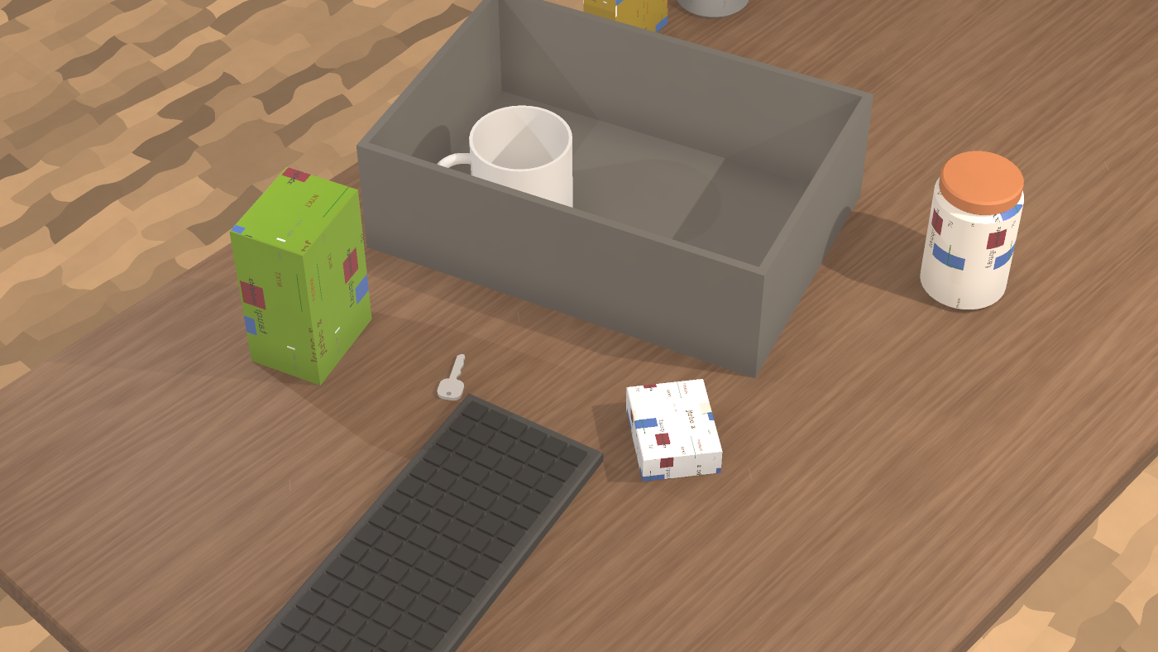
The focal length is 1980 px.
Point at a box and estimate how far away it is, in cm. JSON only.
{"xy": [673, 430], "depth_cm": 160.2}
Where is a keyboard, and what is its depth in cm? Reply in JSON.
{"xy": [437, 539], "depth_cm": 153.7}
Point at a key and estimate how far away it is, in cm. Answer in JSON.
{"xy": [452, 383], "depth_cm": 167.3}
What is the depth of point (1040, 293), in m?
1.754
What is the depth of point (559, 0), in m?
3.405
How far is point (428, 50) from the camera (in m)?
3.306
